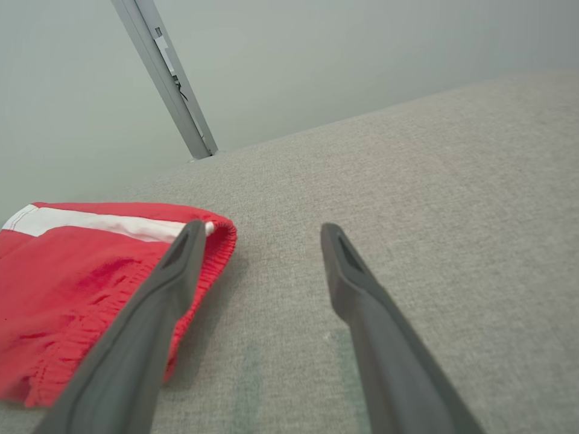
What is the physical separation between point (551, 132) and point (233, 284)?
0.255 m

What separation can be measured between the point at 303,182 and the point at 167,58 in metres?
0.459

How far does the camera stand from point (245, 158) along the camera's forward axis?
1.082ft

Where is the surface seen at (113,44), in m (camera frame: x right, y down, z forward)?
(-0.323, -0.317, 0.503)

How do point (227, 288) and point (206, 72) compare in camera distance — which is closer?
point (227, 288)

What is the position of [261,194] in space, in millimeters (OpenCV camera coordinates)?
(-24, -19, 250)

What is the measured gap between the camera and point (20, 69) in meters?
0.509

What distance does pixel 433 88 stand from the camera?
581 millimetres

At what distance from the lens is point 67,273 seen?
0.592ft

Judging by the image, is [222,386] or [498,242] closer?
[222,386]

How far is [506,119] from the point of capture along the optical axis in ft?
0.832

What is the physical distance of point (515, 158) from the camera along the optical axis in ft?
0.693

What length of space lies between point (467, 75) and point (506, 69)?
70 mm

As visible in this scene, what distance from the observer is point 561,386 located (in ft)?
0.368

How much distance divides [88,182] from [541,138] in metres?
0.802

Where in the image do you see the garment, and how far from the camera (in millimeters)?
[56, 284], 178 millimeters

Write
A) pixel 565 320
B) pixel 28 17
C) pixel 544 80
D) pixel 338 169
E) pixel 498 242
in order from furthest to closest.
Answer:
pixel 28 17, pixel 544 80, pixel 338 169, pixel 498 242, pixel 565 320

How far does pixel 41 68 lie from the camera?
512mm
